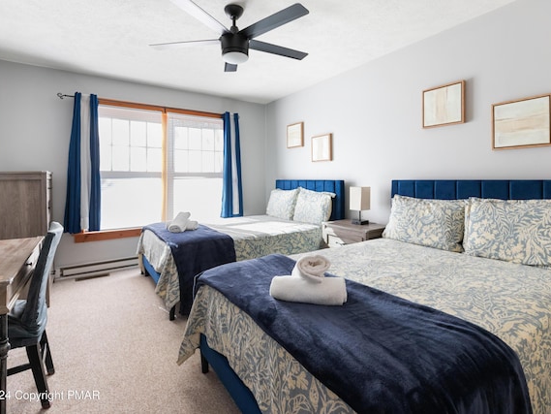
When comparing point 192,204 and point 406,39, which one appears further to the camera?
point 192,204

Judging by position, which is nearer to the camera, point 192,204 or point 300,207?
point 300,207

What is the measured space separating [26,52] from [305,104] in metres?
3.39

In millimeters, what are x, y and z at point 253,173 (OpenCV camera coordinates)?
(-395, -615, 5529)

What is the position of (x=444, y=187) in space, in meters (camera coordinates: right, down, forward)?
(1.56, -0.18, 2.75)

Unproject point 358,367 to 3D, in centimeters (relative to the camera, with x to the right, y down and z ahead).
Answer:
(25, 48, 90)

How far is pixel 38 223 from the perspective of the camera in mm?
3169

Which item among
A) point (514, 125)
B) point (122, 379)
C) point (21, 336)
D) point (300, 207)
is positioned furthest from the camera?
point (300, 207)

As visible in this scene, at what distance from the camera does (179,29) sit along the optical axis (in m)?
2.84

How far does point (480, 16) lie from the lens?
2524 millimetres

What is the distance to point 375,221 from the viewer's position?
361 cm

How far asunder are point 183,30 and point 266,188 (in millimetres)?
3195

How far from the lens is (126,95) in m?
4.30

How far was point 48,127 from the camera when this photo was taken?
3909 millimetres

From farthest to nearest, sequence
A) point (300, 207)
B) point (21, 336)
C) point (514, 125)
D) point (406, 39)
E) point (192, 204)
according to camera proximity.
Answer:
1. point (192, 204)
2. point (300, 207)
3. point (406, 39)
4. point (514, 125)
5. point (21, 336)

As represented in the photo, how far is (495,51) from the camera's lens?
2450 mm

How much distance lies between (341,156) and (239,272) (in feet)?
8.88

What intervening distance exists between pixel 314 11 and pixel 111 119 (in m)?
3.17

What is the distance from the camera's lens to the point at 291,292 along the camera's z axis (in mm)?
1382

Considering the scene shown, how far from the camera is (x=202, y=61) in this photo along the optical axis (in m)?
3.57

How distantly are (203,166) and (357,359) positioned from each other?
4.48m

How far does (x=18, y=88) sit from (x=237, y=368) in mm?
4232

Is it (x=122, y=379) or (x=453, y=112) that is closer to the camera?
(x=122, y=379)
